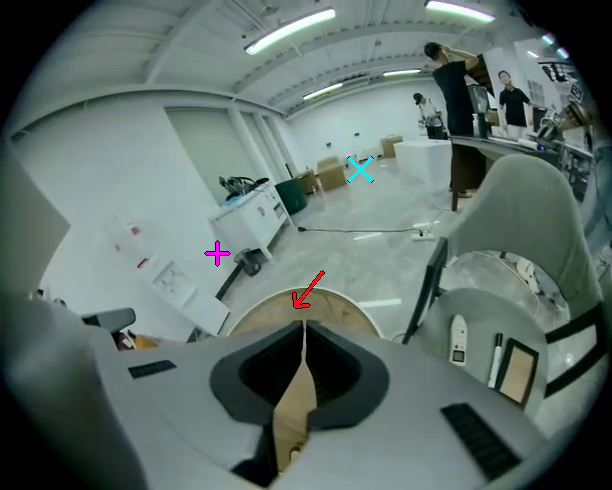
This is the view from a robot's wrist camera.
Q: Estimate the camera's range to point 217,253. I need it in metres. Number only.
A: 1.59
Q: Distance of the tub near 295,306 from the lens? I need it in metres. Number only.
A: 0.59
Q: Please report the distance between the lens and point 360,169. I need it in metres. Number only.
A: 3.75
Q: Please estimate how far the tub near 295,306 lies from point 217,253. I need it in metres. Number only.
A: 1.45
